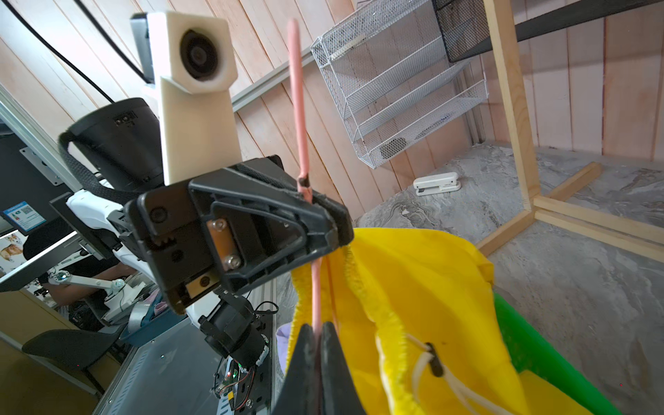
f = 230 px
Identify whichever of pixel column 98, row 98 and pixel column 439, row 166 lies farther from the camera.
a: pixel column 439, row 166 b: pixel column 98, row 98
a
How far is pixel column 412, row 141 to pixel column 180, row 230?
a: 34 cm b: 59 cm
b
How far away does pixel column 180, row 230 sit from the point where this was shot?
a: 12 cm b: 4 cm c: 22 cm d: 7 cm
a
Is pixel column 593, row 332 more in the foreground than pixel column 367, row 355?
a: No b: Yes
a
Is the separation between pixel column 412, row 141 and the camera under 120 cm?
a: No b: Yes
b
Say how far pixel column 367, row 355 is from pixel column 593, row 332.
a: 65 cm b: 33 cm
b
Depth of pixel column 529, row 56 from the viewer?
a: 49 cm b: 34 cm
a
How far do you reckon pixel column 439, row 166 is from pixel column 98, row 98?
a: 94 cm b: 32 cm c: 55 cm
a
